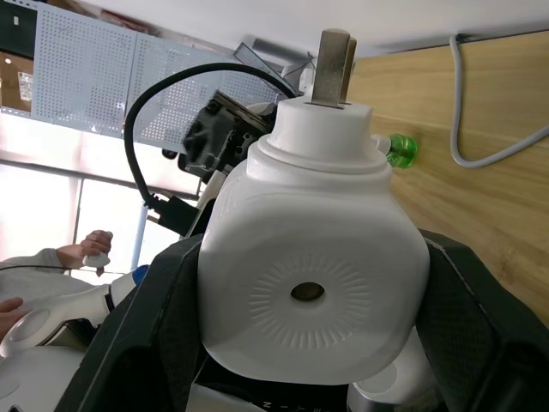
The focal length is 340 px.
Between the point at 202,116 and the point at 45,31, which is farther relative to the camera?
the point at 45,31

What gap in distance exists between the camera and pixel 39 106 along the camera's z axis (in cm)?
112.4

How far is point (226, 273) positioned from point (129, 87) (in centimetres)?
127.8

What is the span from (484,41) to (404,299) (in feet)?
1.316

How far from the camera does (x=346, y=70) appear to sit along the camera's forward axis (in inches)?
3.14

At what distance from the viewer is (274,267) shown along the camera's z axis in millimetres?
77

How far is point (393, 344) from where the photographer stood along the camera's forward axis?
85mm

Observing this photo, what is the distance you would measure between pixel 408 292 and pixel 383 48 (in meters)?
0.599

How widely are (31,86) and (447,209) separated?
1300 mm

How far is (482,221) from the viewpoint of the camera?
0.330 metres

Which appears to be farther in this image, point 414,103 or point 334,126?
point 414,103

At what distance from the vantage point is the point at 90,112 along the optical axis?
116.8 centimetres

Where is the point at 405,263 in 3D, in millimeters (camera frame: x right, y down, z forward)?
(30, 13, 76)

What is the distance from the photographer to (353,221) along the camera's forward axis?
2.84 inches

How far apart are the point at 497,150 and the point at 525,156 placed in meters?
0.030

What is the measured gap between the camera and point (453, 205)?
36.7cm

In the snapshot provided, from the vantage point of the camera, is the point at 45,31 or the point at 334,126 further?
the point at 45,31

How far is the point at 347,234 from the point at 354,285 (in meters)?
0.014

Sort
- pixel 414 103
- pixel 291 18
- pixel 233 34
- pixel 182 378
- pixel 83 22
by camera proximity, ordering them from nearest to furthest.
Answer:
pixel 182 378
pixel 414 103
pixel 291 18
pixel 233 34
pixel 83 22

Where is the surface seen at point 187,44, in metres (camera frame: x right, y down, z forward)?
(-0.309, -0.581, 1.187)

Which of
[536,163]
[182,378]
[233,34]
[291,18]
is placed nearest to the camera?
[182,378]

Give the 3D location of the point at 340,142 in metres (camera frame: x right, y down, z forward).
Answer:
(0.015, -0.014, 0.074)

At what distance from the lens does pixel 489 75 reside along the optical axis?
0.350 meters
